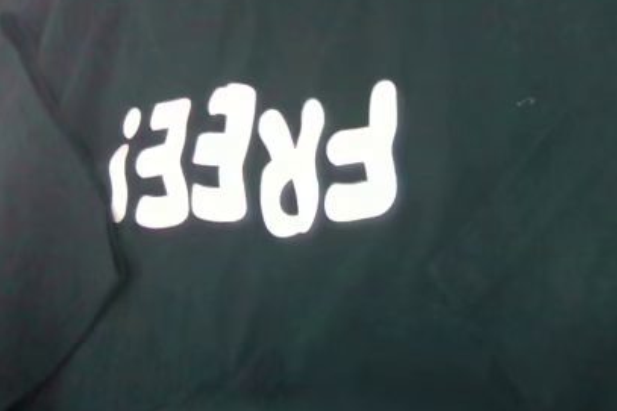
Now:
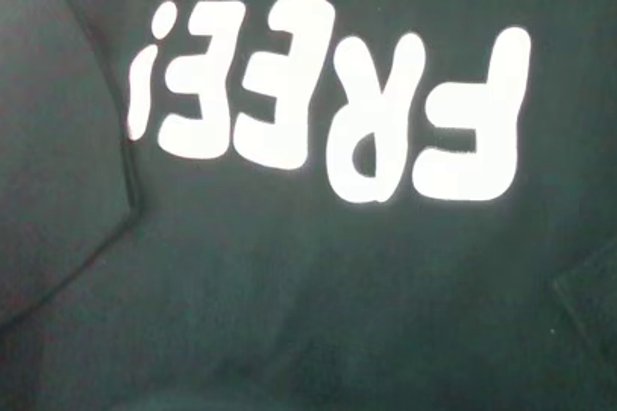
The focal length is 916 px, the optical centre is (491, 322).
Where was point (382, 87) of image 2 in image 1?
[295, 143]
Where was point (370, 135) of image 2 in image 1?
[290, 182]
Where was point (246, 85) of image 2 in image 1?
[196, 161]
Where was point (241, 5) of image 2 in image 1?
[188, 100]
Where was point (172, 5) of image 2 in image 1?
[136, 110]
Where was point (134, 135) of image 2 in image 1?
[117, 219]
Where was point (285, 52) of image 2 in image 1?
[222, 130]
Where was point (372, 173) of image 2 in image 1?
[295, 211]
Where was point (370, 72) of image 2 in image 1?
[285, 133]
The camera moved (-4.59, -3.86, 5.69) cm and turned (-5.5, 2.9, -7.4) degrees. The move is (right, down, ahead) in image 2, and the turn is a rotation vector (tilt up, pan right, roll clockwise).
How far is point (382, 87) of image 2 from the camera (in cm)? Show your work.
Match in image 1: (295, 143)
Lens distortion: small
Corrected for the turn = (295, 143) rotated by (5.5, -2.9, 7.4) degrees = (272, 19)
Parallax in x = 272 − 382 = -110 px
Pixels from centre = 272 − 491 = -219 px
Depth = (focal length × move right − pixels from centre × move ahead) ÷ parallax = (916 × (-4.59) − (-219) × 5.69) ÷ (-110) = (-4204.44 − (-1246.11)) ÷ (-110) = -2958.33 ÷ (-110) = 26.9 cm
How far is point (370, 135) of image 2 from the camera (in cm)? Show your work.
Match in image 1: (290, 182)
Lens distortion: small
Corrected for the turn = (290, 182) rotated by (5.5, -2.9, 7.4) degrees = (262, 59)
Parallax in x = 262 − 370 = -108 px
Pixels from centre = 262 − 491 = -229 px
Depth = (focal length × move right − pixels from centre × move ahead) ÷ parallax = (916 × (-4.59) − (-229) × 5.69) ÷ (-108) = (-4204.44 − (-1303.01)) ÷ (-108) = -2901.43 ÷ (-108) = 26.9 cm
